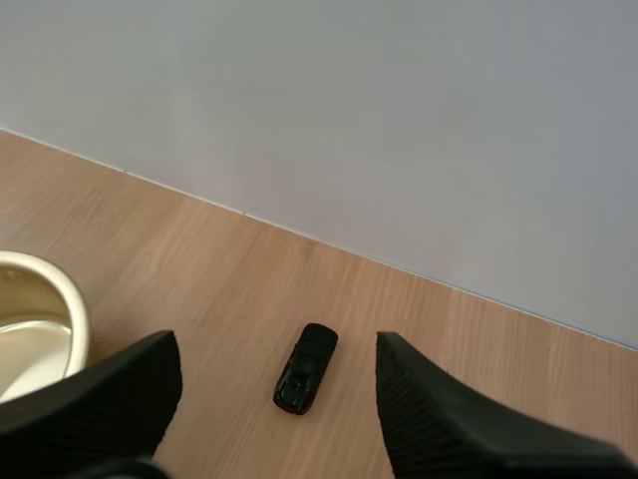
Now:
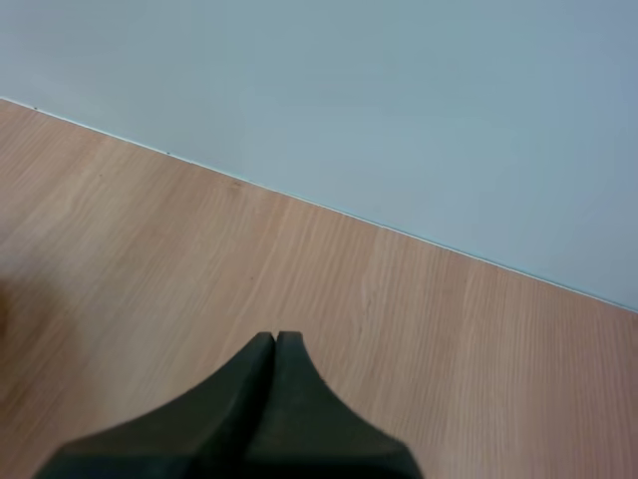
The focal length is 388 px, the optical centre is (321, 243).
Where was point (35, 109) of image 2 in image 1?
[125, 172]
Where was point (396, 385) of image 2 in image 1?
hidden
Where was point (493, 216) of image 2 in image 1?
[581, 284]
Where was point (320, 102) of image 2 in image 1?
[403, 174]
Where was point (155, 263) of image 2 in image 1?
[234, 325]
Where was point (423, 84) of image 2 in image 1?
[513, 162]
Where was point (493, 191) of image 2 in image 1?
[583, 261]
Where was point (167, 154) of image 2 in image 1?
[243, 213]
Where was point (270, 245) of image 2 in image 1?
[345, 308]
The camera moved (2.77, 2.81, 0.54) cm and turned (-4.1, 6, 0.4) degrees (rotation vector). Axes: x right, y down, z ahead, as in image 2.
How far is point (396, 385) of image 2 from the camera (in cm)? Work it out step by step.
Match in image 1: hidden, so can't triangulate
Depth by eye ≈ 27.1 cm
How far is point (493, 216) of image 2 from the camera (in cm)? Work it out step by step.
Match in image 1: (581, 284)
Lens distortion: small
Without the rotation = (581, 284) rotated by (4.1, -6, -0.4) degrees = (525, 253)
Disparity in y = 253 - 216 = 37 px
Pixels from centre = 253 - 243 = 10 px
Depth = (focal length * move down - pixels from centre * move ahead) / disparity = (388 * 2.81 - 10 * 0.54) / 37 = (1090.28 - 5.4) / 37 = 1084.88 / 37 = 29.3 cm
